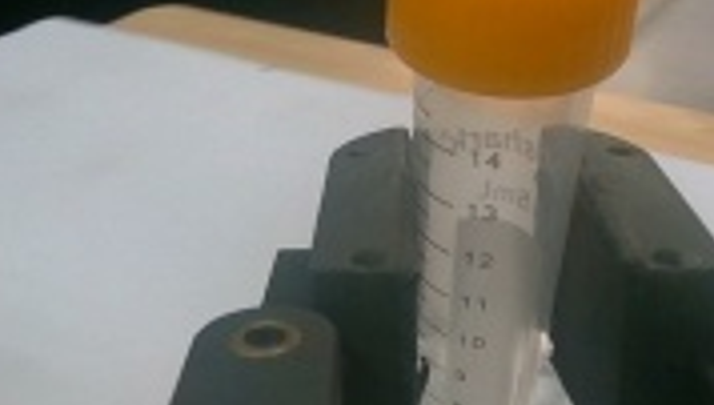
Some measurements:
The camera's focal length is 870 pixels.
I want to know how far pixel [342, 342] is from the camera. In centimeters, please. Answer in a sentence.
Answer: Looking through the camera, pixel [342, 342] is about 7.8 centimeters away.
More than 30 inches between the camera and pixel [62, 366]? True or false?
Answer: False
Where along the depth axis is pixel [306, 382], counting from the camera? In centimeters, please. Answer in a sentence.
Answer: The distance from the camera to pixel [306, 382] is 6.9 centimeters.
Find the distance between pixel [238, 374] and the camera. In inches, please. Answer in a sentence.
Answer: Looking through the camera, pixel [238, 374] is about 2.7 inches away.
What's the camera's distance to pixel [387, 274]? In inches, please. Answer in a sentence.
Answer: Measured from the camera, pixel [387, 274] is 3.0 inches away.
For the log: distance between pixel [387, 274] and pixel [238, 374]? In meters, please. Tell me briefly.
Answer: Straight-line distance, pixel [387, 274] to pixel [238, 374]: 0.016 meters.
